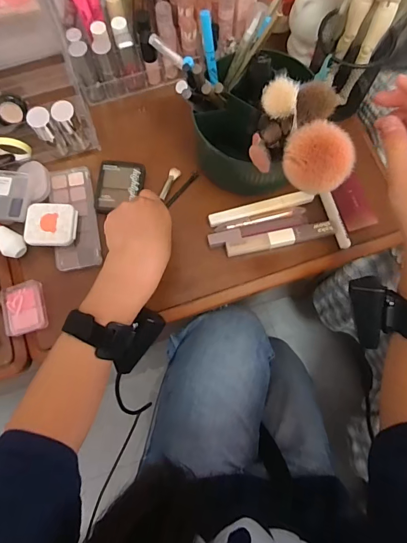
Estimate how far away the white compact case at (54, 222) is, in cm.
45.1
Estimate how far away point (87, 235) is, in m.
0.461
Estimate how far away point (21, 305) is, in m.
0.428
